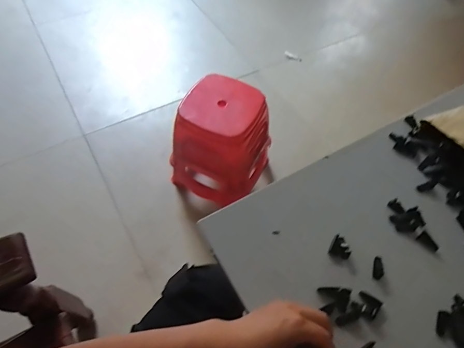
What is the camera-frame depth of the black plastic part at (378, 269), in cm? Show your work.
Edges: (378, 256), (377, 280)
Real size parallel to the image plane ≈ 3.4 cm
Size in the image = √((378 − 377)² + (280 − 256)²) = 24 px
Focal length ≈ 320 px
Distance = focal length × real size / size in the image = 320 × 3.4 / 24 = 45.3 cm
